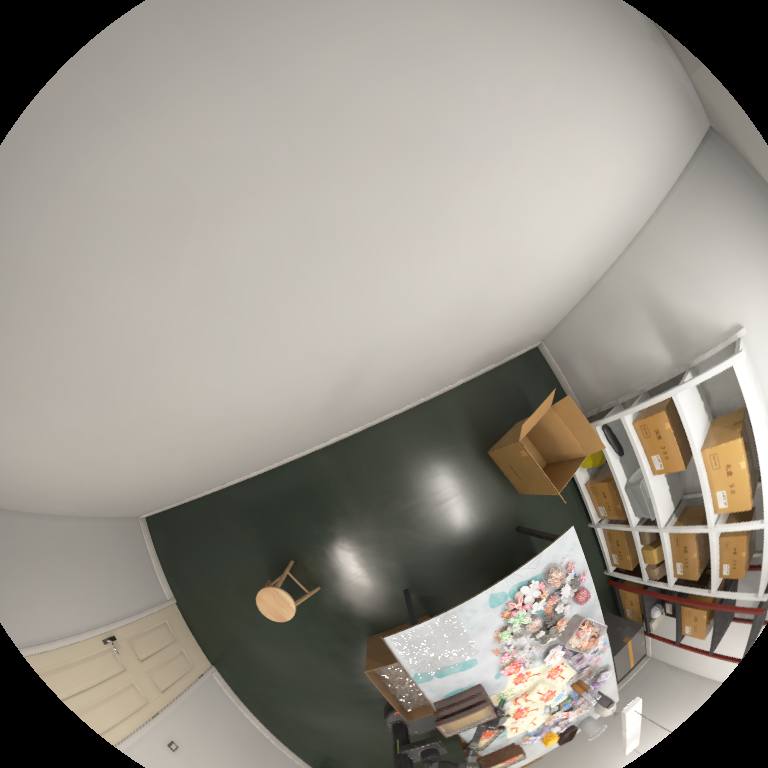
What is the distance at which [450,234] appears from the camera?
612 millimetres

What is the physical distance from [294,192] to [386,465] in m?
2.01

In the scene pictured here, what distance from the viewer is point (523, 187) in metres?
0.52

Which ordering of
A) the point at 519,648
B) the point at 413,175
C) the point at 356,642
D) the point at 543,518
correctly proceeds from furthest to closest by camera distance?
the point at 543,518 → the point at 356,642 → the point at 519,648 → the point at 413,175

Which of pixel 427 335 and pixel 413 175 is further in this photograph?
pixel 427 335

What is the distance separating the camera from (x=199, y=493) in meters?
1.86

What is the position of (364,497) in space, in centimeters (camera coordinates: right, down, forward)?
(-15.3, 89.3, 201.6)

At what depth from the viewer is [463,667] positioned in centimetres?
95.5

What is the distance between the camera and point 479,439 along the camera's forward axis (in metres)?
2.19

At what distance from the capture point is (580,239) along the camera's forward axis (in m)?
0.87

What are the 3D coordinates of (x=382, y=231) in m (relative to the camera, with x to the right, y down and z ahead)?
(-0.003, -0.328, 0.524)

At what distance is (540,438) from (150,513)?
3696mm

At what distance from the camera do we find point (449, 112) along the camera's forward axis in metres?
0.29

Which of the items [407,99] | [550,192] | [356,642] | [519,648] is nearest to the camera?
[407,99]

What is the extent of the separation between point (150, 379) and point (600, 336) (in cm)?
268.8

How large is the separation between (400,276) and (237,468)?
1695 millimetres

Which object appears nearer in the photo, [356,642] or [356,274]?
[356,274]

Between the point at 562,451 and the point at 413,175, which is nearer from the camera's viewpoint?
the point at 413,175

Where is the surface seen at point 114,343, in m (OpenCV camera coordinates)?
(-0.586, -0.088, 0.380)

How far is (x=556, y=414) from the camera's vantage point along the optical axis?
5.537ft

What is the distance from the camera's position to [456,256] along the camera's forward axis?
2.325ft

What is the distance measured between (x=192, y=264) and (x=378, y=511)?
2.04m

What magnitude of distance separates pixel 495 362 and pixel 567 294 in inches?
37.19
